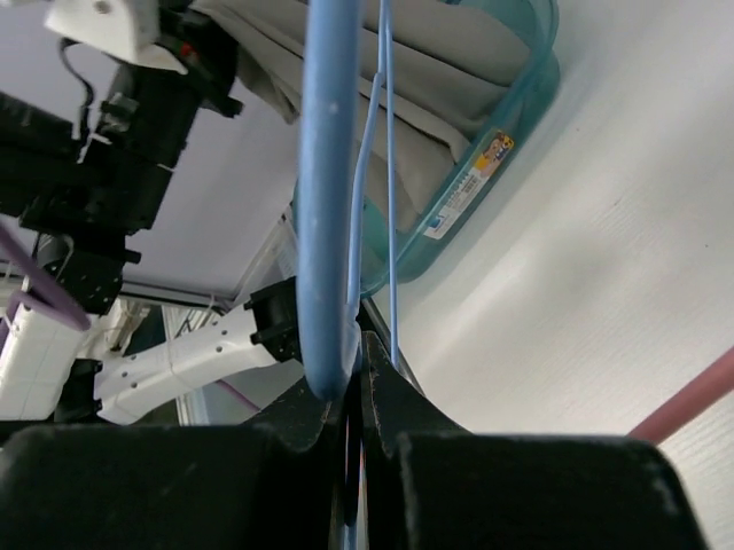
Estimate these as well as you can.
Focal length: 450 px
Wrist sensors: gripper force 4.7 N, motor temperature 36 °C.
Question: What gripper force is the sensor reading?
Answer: The gripper force reads 4.7 N.

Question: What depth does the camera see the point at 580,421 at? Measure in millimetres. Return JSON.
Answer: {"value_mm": 371}

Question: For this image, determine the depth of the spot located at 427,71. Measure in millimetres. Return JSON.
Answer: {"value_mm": 423}

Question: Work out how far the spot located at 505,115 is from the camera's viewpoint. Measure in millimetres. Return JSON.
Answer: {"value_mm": 397}

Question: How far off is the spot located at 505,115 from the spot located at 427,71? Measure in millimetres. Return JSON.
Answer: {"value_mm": 87}

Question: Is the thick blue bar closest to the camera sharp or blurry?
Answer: Slightly blurry

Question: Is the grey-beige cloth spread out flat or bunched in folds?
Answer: Bunched in folds

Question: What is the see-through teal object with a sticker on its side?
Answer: It is a plastic bin or basket.

